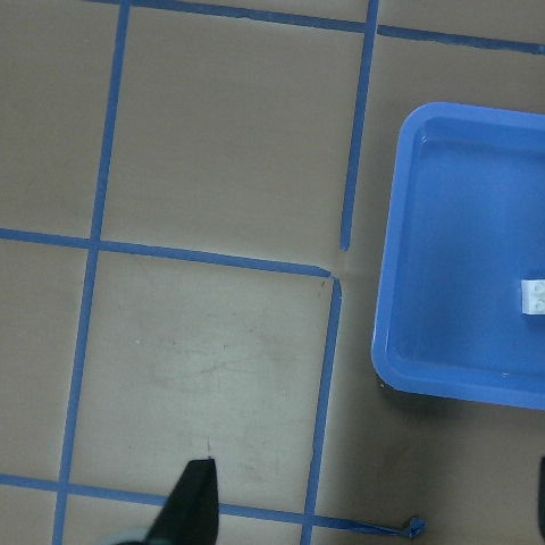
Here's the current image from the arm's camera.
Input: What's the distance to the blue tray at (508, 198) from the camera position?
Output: approx. 0.509 metres
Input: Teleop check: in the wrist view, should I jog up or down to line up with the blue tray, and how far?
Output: 0.091 metres up
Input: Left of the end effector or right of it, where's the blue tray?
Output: right
